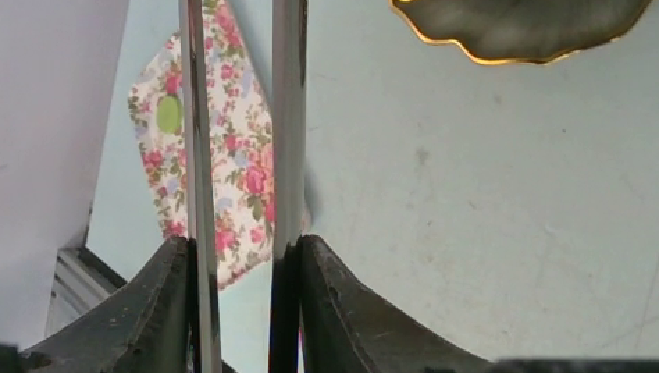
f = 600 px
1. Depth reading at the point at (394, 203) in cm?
49.3 centimetres
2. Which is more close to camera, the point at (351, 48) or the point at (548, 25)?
the point at (548, 25)
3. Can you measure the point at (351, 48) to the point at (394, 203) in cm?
14.2 centimetres
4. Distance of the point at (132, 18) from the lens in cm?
76.6 centimetres
